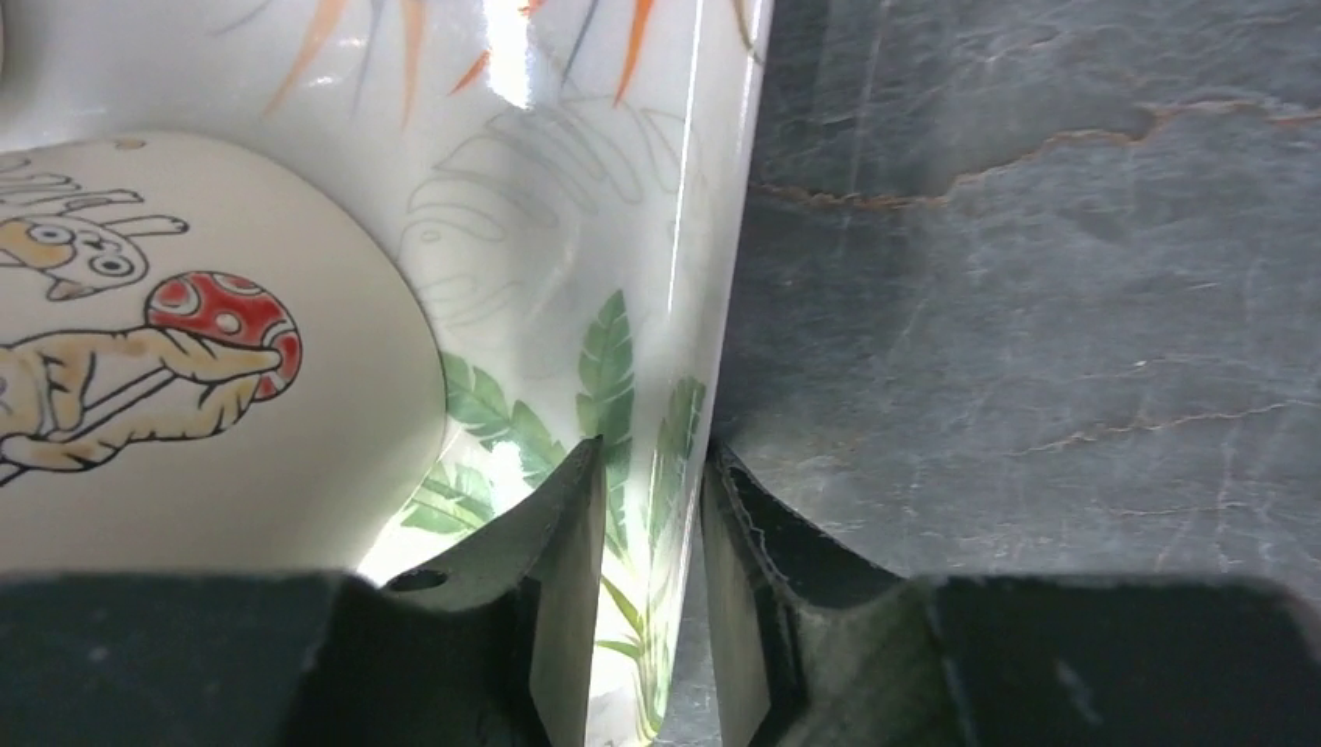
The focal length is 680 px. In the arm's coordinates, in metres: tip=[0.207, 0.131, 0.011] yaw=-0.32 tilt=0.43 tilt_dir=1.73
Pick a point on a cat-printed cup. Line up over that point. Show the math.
Cat-printed cup: pixel (221, 385)
Going straight down, the gripper lands at: (654, 438)
Offset right in the image: about -0.054 m
Offset up in the image: about 0.038 m
Image right, in the arm's axes = (cos(yaw), sin(yaw)) = (cos(-0.32), sin(-0.32)) = (0.949, -0.315)
Image up, in the arm's axes = (-sin(yaw), cos(yaw)) = (0.315, 0.949)
Move = offset right * image right + offset up * image up = -0.054 * (0.949, -0.315) + 0.038 * (0.315, 0.949) = (-0.039, 0.053) m
New position = tip + move = (0.207, 0.131) + (-0.039, 0.053) = (0.168, 0.184) m
Distance to move = sqrt((-0.039)^2 + 0.053^2) = 0.066 m
Already lined up (within 0.02 m)? 0.066 >= 0.02, so no
